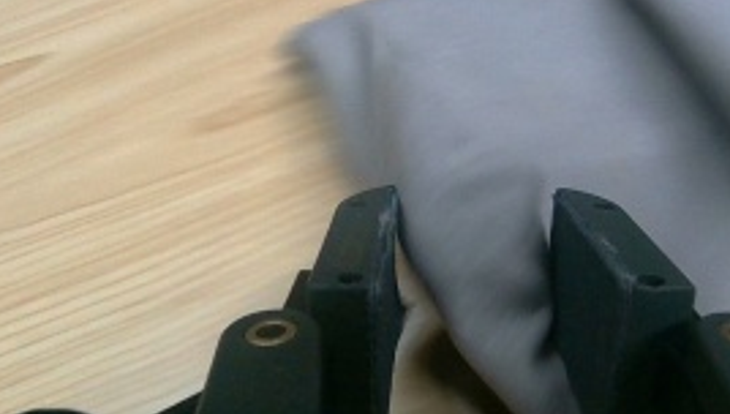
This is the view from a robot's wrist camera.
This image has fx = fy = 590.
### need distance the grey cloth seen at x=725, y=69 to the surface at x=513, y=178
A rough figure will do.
~6 cm

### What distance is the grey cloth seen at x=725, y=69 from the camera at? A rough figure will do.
~12 cm

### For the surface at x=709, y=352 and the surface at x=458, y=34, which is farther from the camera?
The surface at x=458, y=34

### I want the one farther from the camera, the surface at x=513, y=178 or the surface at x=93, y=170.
The surface at x=93, y=170

